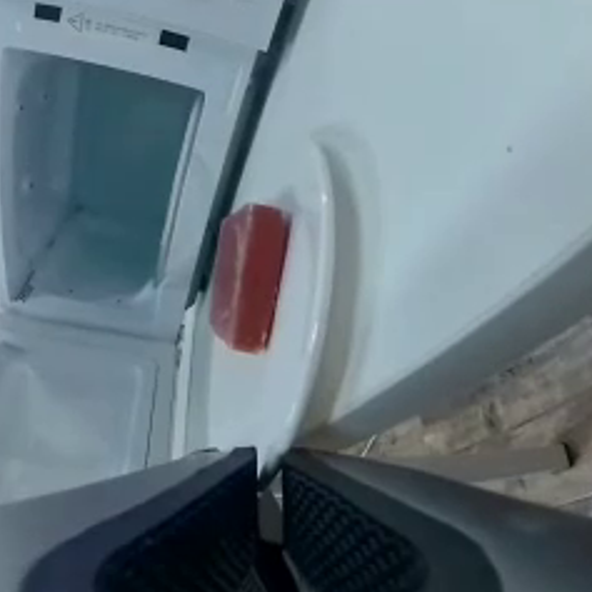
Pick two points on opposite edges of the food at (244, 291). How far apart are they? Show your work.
True size ≈ 6.5 cm
Endpoints: (234, 348), (260, 206)
Size in the image = √((260 − 234)² + (348 − 206)²) = 144 px
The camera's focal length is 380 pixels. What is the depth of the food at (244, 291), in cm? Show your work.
Distance from the camera = focal length × true size ÷ size in the image = 380 × 6.5 ÷ 144 = 17.2 cm
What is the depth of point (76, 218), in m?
0.56
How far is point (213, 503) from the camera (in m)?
0.08
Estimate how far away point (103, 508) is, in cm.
6.7
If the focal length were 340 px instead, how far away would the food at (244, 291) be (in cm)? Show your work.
Distance from the camera = focal length × true size ÷ size in the image = 340 × 6.5 ÷ 144 = 15.3 cm
